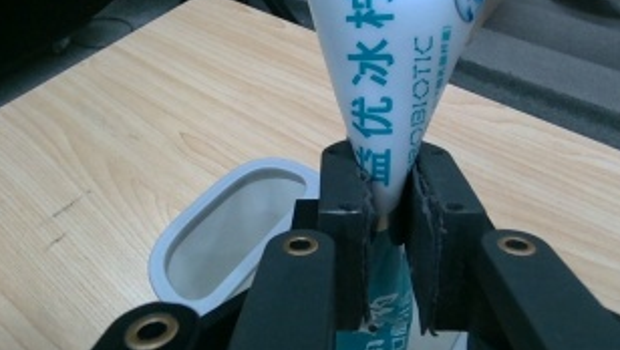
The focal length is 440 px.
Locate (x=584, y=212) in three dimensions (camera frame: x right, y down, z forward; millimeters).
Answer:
(194, 26, 295)

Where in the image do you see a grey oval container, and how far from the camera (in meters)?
[182,246], 0.182 meters

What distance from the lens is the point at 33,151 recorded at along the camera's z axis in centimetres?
36.7

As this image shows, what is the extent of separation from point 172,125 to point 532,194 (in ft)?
0.953

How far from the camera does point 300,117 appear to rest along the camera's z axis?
373 mm

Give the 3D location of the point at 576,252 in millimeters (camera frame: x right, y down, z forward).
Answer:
(175, 51, 277)

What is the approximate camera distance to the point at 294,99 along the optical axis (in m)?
0.386

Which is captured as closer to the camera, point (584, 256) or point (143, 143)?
point (584, 256)

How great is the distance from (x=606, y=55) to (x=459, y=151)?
4.350 ft

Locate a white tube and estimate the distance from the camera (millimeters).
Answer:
(391, 37), 66 millimeters

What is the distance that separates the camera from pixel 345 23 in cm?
6.6

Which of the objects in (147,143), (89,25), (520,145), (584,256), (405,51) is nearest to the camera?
(405,51)

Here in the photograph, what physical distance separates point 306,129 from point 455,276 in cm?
29.4

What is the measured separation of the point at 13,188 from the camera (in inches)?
13.54

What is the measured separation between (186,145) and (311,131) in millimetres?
101

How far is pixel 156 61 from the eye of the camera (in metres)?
0.435

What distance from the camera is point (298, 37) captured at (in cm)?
44.7

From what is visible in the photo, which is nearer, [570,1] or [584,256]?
[584,256]

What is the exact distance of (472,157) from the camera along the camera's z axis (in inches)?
13.07
